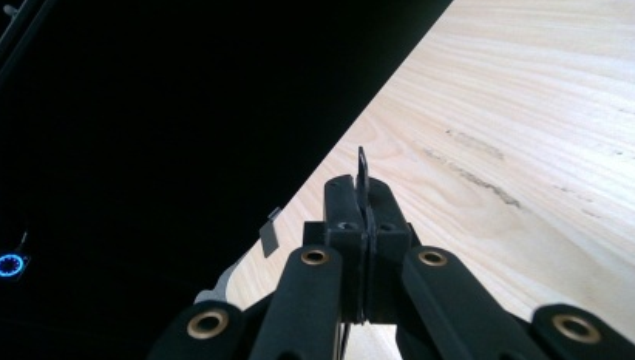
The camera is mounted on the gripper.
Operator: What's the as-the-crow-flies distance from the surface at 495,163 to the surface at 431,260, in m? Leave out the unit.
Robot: 0.198
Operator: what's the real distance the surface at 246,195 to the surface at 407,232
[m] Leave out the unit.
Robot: 0.766
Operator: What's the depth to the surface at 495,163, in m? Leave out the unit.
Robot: 0.241
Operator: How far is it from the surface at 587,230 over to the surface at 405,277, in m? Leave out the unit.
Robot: 0.172
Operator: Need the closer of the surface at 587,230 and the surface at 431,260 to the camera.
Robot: surface at 431,260
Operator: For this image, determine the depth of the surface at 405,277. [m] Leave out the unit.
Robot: 0.072
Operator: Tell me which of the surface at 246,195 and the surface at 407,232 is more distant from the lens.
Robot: surface at 246,195
